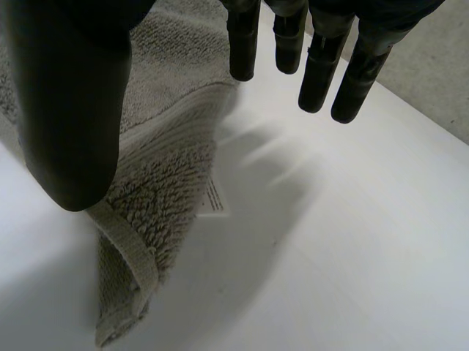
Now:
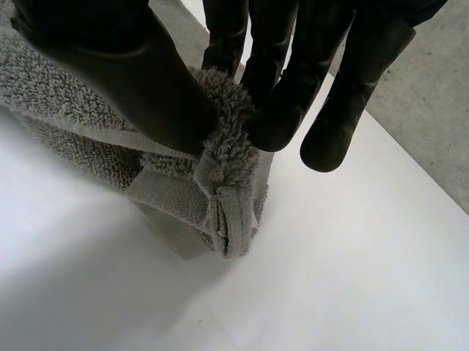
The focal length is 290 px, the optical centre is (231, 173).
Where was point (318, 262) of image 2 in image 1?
[375, 198]
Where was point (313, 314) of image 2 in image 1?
[386, 243]
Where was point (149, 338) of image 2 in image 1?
[229, 258]
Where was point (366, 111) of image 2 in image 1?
[375, 82]
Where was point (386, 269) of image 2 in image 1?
[442, 207]
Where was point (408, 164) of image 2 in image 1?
[428, 124]
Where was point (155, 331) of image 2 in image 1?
[234, 252]
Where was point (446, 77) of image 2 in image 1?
[453, 31]
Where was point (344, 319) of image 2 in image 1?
[417, 249]
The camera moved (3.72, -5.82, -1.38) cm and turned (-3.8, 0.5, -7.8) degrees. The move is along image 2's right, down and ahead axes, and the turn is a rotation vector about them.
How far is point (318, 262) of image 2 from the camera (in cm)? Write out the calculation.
Same point in image 1: (375, 198)
Lens distortion: small
Corrected for the turn = (375, 198) rotated by (3.8, -0.5, 7.8) degrees = (368, 198)
Disparity in y = 198 - 262 = -64 px
Pixels from centre = 198 - 173 = 25 px
Depth = (focal length × move down - pixels from centre × move ahead) / disparity = (290 × (-5.82) - 25 × (-1.38)) / (-64) = (-1687.8 - (-34.5)) / (-64) = -1653.3 / (-64) = 25.8 cm
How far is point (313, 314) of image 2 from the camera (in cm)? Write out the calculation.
Same point in image 1: (386, 243)
Lens distortion: small
Corrected for the turn = (386, 243) rotated by (3.8, -0.5, 7.8) degrees = (371, 242)
Disparity in y = 242 - 314 = -72 px
Pixels from centre = 242 - 173 = 69 px
Depth = (focal length × move down - pixels from centre × move ahead) / disparity = (290 × (-5.82) - 69 × (-1.38)) / (-72) = (-1687.8 - (-95.22)) / (-72) = -1592.58 / (-72) = 22.1 cm
